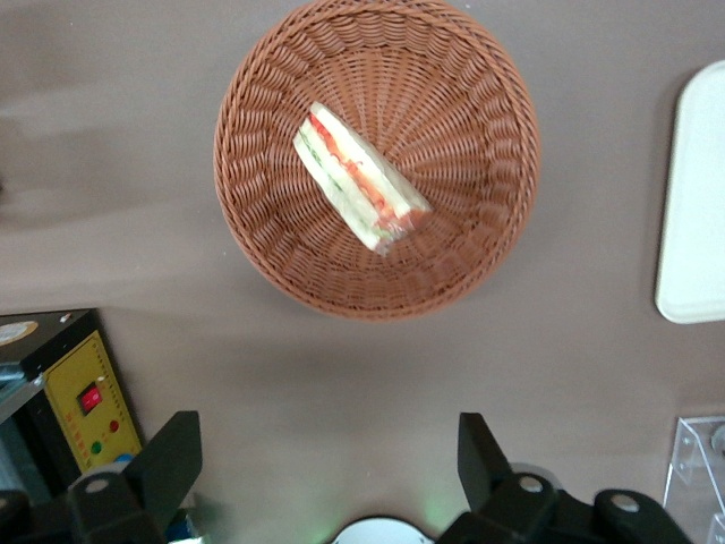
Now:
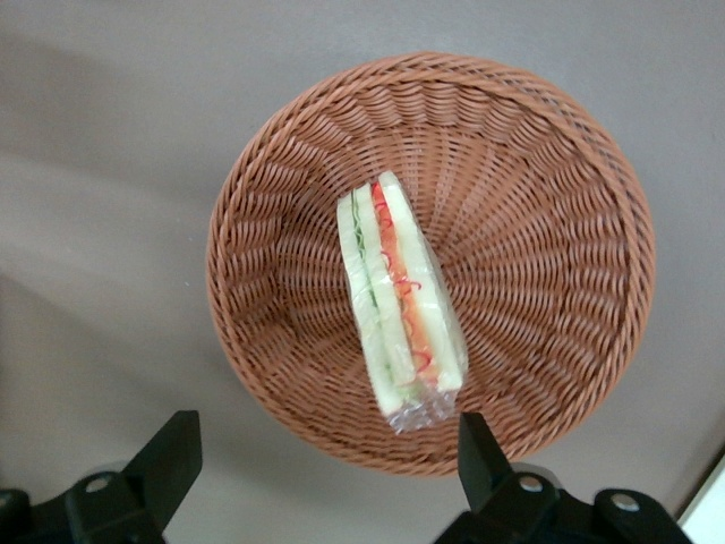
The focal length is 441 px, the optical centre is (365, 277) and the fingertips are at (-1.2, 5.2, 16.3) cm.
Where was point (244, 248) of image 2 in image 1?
[247, 203]
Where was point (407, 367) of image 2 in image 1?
[372, 212]
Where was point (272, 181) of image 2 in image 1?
[243, 148]
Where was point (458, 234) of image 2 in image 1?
[383, 123]
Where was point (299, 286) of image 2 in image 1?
[298, 216]
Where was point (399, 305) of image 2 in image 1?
[354, 181]
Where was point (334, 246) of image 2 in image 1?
[305, 174]
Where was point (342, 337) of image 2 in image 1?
[344, 238]
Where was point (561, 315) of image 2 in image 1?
[488, 147]
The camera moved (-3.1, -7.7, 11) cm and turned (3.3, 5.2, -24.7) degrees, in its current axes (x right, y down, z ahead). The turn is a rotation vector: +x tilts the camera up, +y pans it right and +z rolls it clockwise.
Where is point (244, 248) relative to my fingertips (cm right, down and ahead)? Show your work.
Same point in image 1: (247, 203)
Lens distortion: small
With the camera's turn undone = (247, 203) rotated by (-3.3, -5.2, 24.7) degrees = (243, 175)
Parallax in y = 175 − 248 = -73 px
Pixels from centre = 175 − 277 = -102 px
Depth = (focal length × move down − pixels from centre × move ahead) ÷ parallax = (441 × (-7.7) − (-102) × 11) ÷ (-73) = (-3395.7 − (-1122)) ÷ (-73) = -2273.7 ÷ (-73) = 31.1 cm
Right of the camera = (x − centre x) × depth ÷ focal length = (244 − 365) × 31.1 ÷ 441 = -8.5 cm
Down from the camera = (y − centre y) × depth ÷ focal length = (248 − 277) × 31.1 ÷ 441 = -2.0 cm
Offset = (right, down, depth) − fingertips = (-8.5, -2.0, 31.1) − (-1.2, 5.2, 16.3) = (-7.3, -7.2, 14.8) cm
Is that point where the fingertips would close? no
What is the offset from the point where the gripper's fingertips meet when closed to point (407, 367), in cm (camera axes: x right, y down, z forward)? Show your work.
Same point in image 1: (372, 212)
Lens distortion: small
With the camera's turn undone = (372, 212) rotated by (-3.3, -5.2, 24.7) degrees = (354, 237)
Parallax in y = 237 − 367 = -130 px
Pixels from centre = 237 − 277 = -40 px
Depth = (focal length × move down − pixels from centre × move ahead) ÷ parallax = (441 × (-7.7) − (-40) × 11) ÷ (-130) = (-3395.7 − (-440)) ÷ (-130) = -2955.7 ÷ (-130) = 22.7 cm
Right of the camera = (x − centre x) × depth ÷ focal length = (407 − 365) × 22.7 ÷ 441 = 2.2 cm
Down from the camera = (y − centre y) × depth ÷ focal length = (367 − 277) × 22.7 ÷ 441 = 4.6 cm
Offset = (right, down, depth) − fingertips = (2.2, 4.6, 22.7) − (-1.2, 5.2, 16.3) = (3.4, -0.6, 6.4) cm
Is that point where the fingertips would close? no
